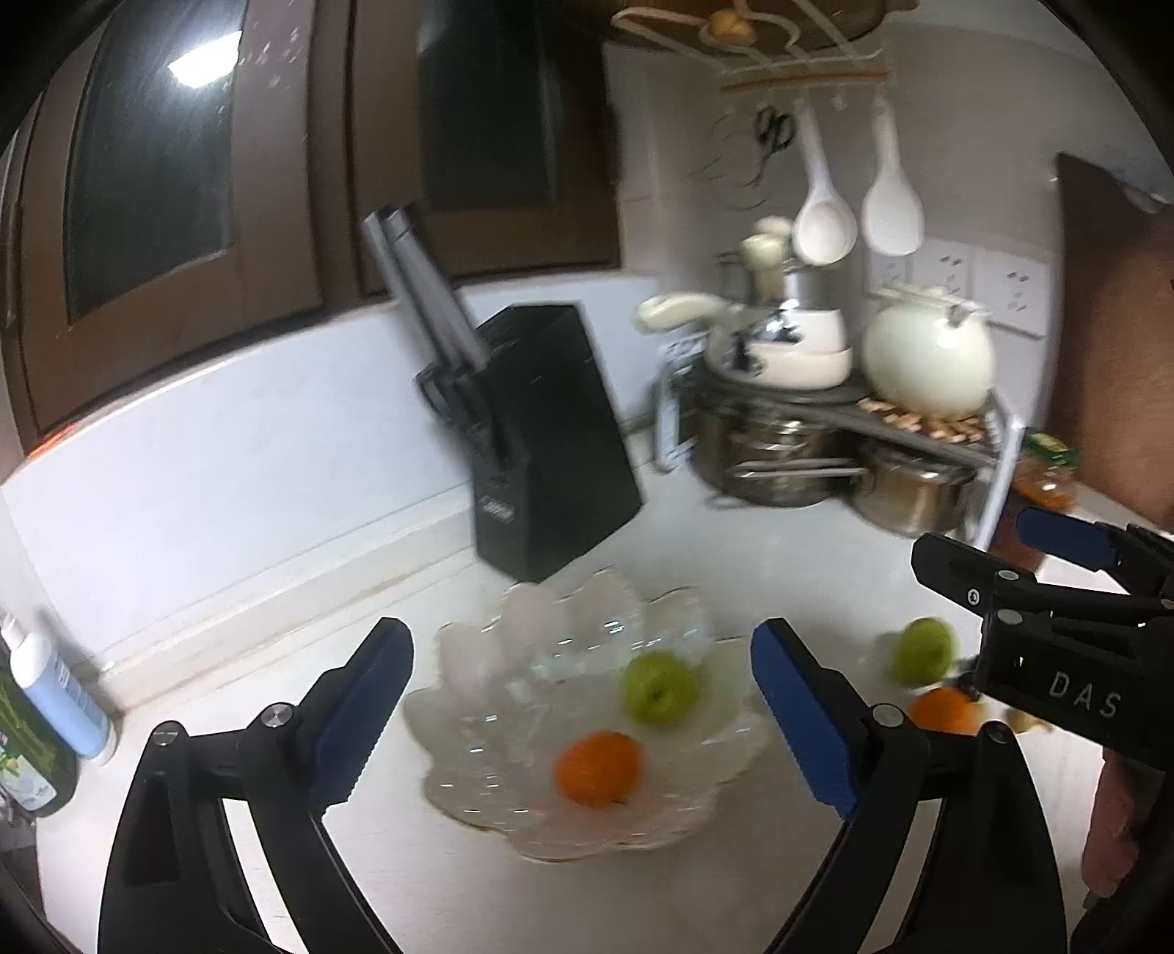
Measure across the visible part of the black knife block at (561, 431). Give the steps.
True size ≈ 13.0 cm
Edge pixels: (471, 461), (614, 414)
Size in the image = √((614 − 471)² + (461 − 414)²) = 151 px
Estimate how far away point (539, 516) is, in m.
0.37
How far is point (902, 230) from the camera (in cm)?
31.4
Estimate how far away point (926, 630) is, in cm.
23.4
